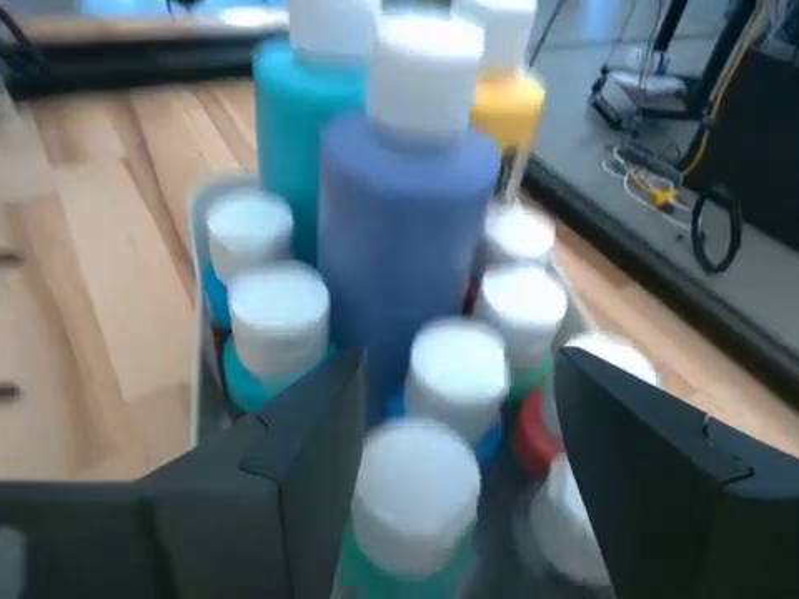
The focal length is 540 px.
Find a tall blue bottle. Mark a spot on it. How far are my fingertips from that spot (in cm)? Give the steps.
Where the fingertips would meet: at (470, 394), depth ≈ 10.9 cm
Tall blue bottle: at (410, 168), depth ≈ 13.4 cm
Ahead = object depth - fingertip depth = 13.4 - 10.9 = 2.5 cm
Right of the fingertips ≈ -1.2 cm
Down from the fingertips ≈ -5.1 cm
Distance = √(ahead² + right² + down²) = √(2.5² + (-1.2)² + (-5.1)²) = 5.8 cm
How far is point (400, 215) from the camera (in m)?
0.14
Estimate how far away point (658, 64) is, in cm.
288.3
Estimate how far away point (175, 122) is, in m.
0.41
